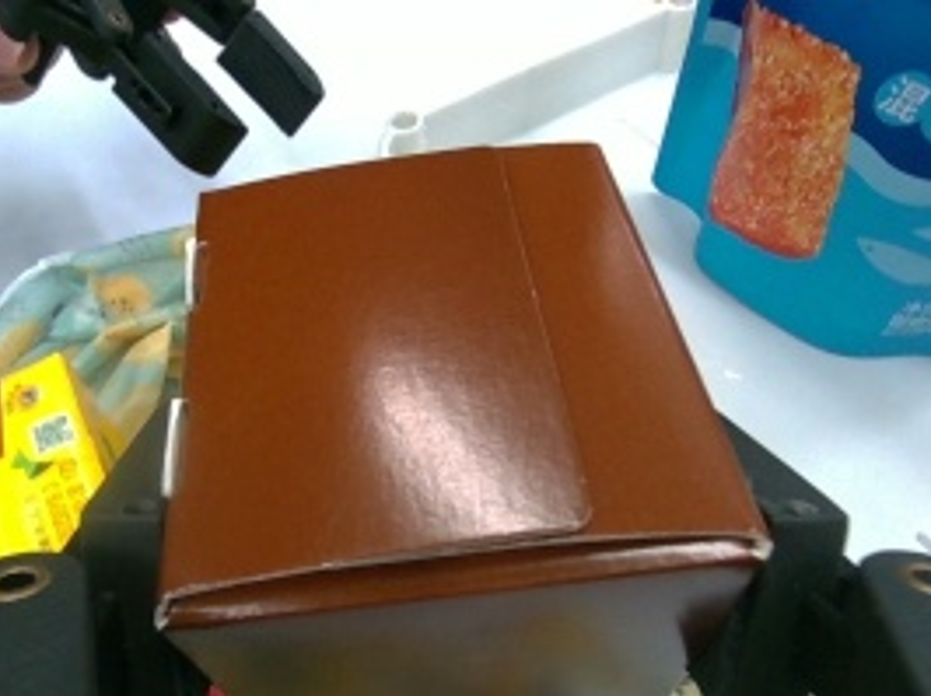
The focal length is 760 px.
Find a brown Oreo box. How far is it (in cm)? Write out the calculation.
Position in the image: (467, 543)
Edges: (173, 489), (743, 489)
Size in the image = 743 − 173 = 570 px
Physical size ≈ 5.5 cm
Distance = focal length × physical size / size in the image = 760 × 5.5 / 570 = 7.3 cm
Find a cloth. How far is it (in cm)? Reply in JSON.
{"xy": [92, 306], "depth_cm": 29.0}
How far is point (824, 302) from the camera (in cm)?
28.5
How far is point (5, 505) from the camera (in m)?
0.175
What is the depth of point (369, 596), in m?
0.069
